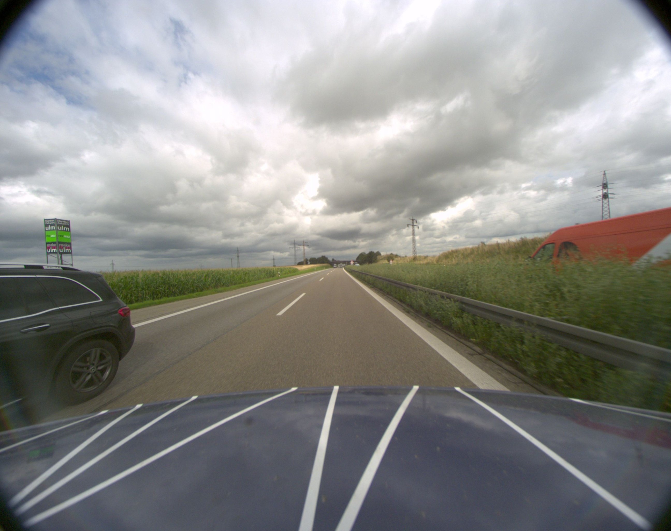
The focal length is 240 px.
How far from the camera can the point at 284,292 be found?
603 inches

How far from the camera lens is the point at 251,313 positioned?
8.66m

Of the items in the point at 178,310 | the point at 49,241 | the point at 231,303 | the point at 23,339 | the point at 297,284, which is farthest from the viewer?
the point at 49,241

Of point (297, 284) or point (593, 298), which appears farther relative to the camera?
point (297, 284)

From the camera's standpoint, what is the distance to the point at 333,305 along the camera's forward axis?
31.9ft

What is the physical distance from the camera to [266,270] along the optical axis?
42.9 meters

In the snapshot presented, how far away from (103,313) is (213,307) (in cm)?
780

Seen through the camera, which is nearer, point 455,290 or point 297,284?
point 455,290

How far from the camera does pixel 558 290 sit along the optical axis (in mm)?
3907

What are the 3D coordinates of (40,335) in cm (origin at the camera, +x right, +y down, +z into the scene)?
(-305, 69, 243)

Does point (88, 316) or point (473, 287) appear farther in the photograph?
point (473, 287)

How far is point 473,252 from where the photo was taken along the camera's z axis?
45089 mm

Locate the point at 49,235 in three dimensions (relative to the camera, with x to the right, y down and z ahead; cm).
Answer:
(-9258, -1053, 7582)

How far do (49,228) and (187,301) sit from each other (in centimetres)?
10550

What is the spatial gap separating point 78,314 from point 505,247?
46.4m

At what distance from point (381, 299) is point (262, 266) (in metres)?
42.7

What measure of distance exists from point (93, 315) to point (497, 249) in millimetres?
47308

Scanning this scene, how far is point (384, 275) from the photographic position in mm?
13755

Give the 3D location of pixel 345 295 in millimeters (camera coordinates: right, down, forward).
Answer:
(447, 1471, 12724)

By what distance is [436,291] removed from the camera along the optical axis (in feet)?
21.3

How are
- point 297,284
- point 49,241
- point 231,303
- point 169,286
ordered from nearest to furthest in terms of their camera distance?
point 231,303
point 169,286
point 297,284
point 49,241

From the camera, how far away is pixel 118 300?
3.50 m

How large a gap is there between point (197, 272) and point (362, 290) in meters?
17.9
